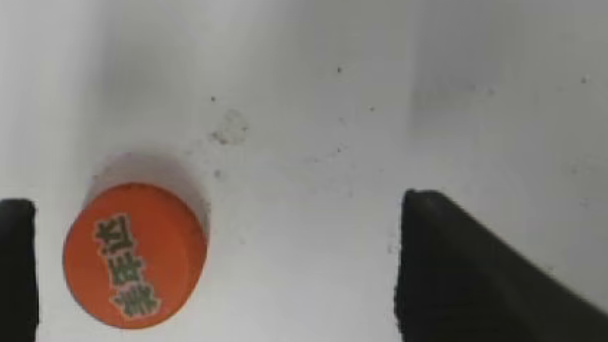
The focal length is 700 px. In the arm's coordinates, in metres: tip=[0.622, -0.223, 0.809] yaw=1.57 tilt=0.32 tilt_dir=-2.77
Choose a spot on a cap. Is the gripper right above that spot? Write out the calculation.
Cap: at (134, 256)
Where the gripper would land: (234, 200)
Offset right in the image ~ -0.021 m
Offset up in the image ~ -0.012 m
Image right, in the arm's axes = (cos(yaw), sin(yaw)) = (cos(1.57), sin(1.57)) = (0.001, 1.000)
Image up, in the arm's axes = (-sin(yaw), cos(yaw)) = (-1.000, 0.001)
Move = offset right * image right + offset up * image up = -0.021 * (0.001, 1.000) + (-0.012) * (-1.000, 0.001) = (0.012, -0.021) m
New position = tip + move = (0.622, -0.223) + (0.012, -0.021) = (0.634, -0.244) m
Length of the move = sqrt(0.012**2 + (-0.021)**2) = 0.024 m
Lined up (within 0.02 m)? 0.024 >= 0.02, so no
